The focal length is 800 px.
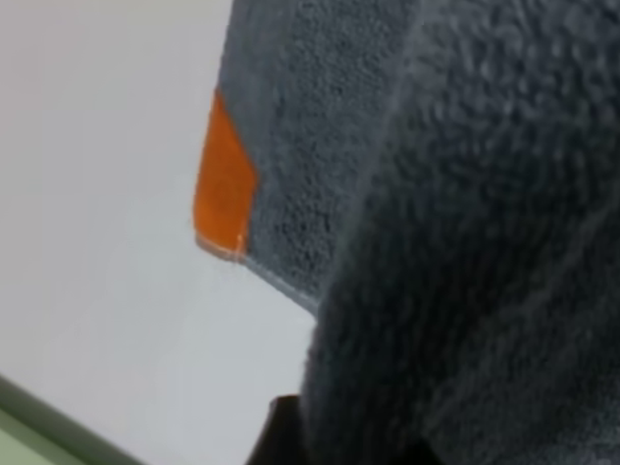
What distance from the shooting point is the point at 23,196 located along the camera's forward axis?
0.939 ft

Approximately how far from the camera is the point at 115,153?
26.0cm

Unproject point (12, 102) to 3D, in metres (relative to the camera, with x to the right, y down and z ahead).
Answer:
(-0.100, -0.044, 0.275)

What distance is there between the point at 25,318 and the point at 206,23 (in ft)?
0.469

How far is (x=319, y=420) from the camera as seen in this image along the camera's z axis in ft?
0.311

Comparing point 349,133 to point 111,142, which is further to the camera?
point 111,142

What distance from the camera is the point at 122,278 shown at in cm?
27.6

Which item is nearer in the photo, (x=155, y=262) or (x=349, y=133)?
(x=349, y=133)

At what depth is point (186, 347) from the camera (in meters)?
0.272

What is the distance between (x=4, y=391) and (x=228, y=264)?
0.132m

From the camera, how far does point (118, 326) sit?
0.284 metres

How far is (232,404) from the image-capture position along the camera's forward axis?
0.270 meters

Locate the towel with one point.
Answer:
[535,206]

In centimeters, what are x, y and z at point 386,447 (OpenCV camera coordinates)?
(1.0, 2.7, 10.1)

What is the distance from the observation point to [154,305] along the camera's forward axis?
0.273 metres

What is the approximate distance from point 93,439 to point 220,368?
0.074 meters

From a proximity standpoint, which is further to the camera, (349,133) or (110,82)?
(110,82)

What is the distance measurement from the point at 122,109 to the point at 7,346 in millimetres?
120
